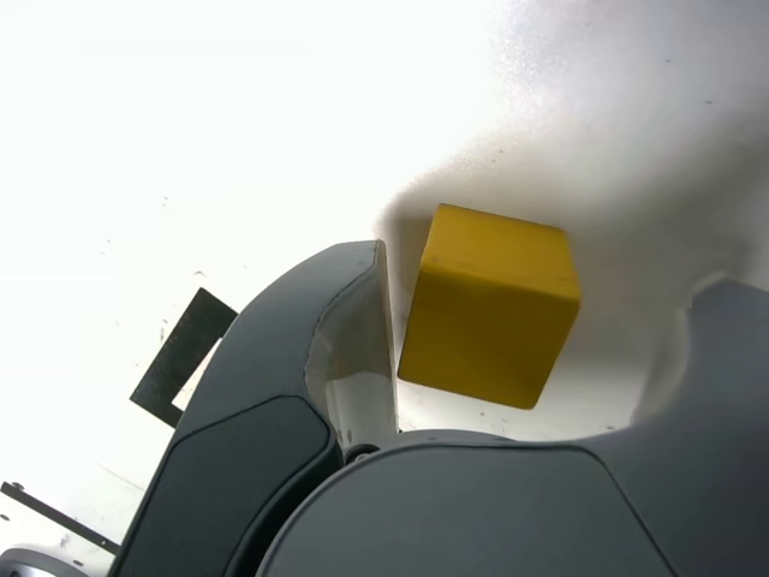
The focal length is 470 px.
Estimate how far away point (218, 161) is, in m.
0.16
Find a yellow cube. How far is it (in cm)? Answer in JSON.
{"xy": [495, 307], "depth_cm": 11.8}
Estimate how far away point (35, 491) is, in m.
0.33
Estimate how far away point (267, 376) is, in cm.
8.0
